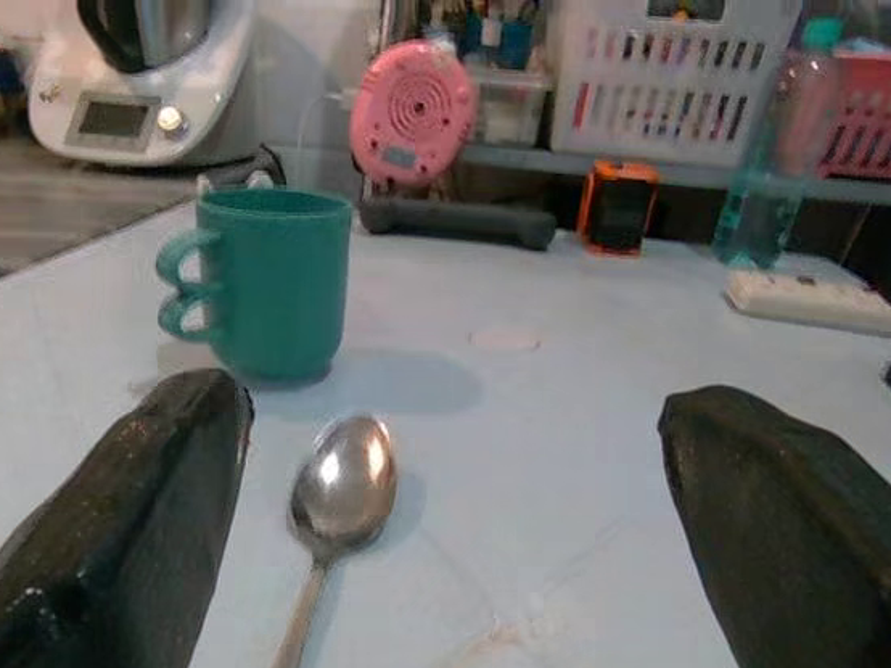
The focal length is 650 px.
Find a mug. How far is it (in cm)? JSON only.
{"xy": [272, 248], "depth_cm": 29.9}
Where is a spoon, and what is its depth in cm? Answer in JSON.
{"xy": [344, 491], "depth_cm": 23.7}
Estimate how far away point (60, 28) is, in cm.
89.4
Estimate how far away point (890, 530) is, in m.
0.061
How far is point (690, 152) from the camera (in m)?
0.692
